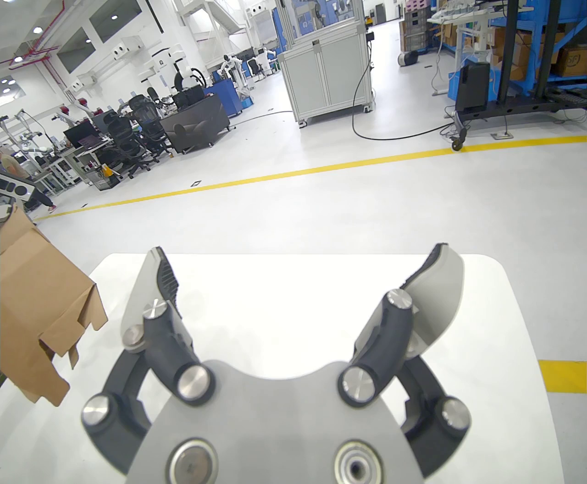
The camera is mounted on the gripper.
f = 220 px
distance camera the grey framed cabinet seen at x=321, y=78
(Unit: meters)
2.177 m
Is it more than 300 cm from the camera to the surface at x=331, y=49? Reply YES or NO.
NO
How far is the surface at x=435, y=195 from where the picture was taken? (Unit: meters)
1.284 m
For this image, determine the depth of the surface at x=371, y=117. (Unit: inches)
97.6 in
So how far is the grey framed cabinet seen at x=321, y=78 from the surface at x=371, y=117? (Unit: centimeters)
74.1 cm
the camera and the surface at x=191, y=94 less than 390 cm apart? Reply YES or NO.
YES
